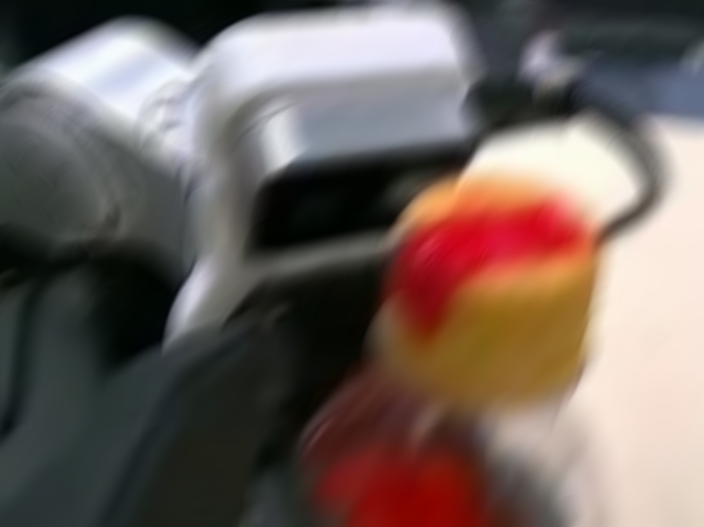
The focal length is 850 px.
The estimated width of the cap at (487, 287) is 29 millimetres.
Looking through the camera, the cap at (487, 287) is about 112 millimetres away.
